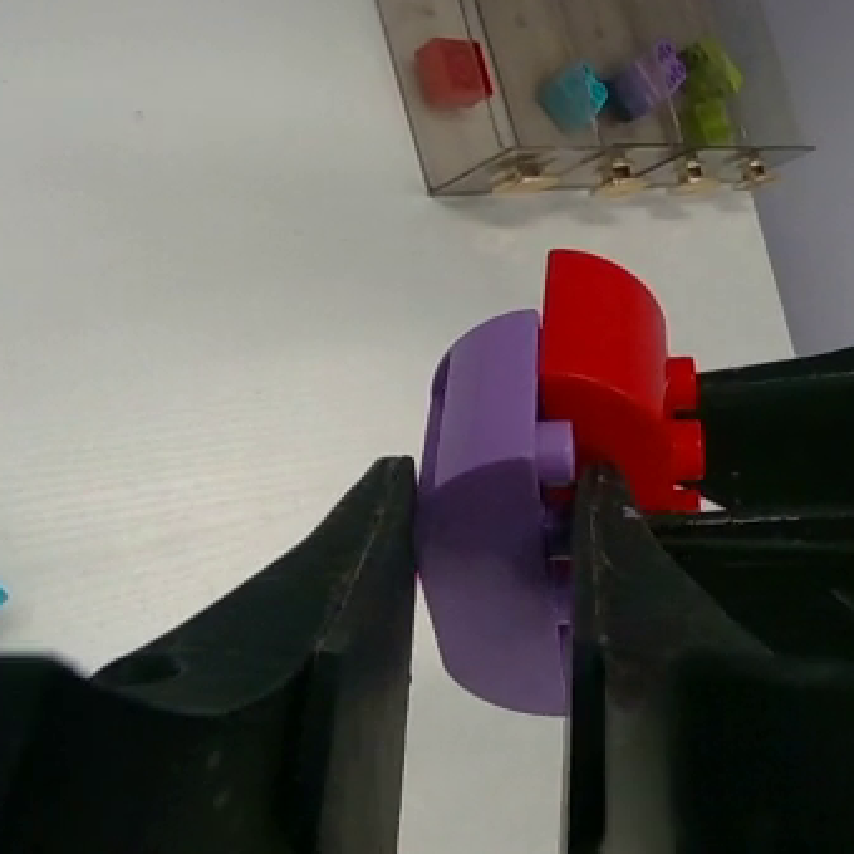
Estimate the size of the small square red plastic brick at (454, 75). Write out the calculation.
Real size ≈ 3.7 cm
Edge pixels: (445, 38), (462, 106)
Size in the image = sqrt((462 - 445)^2 + (106 - 38)^2) = 70 px
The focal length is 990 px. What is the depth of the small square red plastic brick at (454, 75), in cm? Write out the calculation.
Distance = focal length * real size / size in the image = 990 * 3.7 / 70 = 52.3 cm
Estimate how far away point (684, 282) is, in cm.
65.8
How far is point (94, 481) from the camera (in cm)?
36.5
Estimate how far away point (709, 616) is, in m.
0.088
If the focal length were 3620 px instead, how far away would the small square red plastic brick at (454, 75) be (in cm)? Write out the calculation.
Distance = focal length * real size / size in the image = 3620 * 3.7 / 70 = 191.3 cm
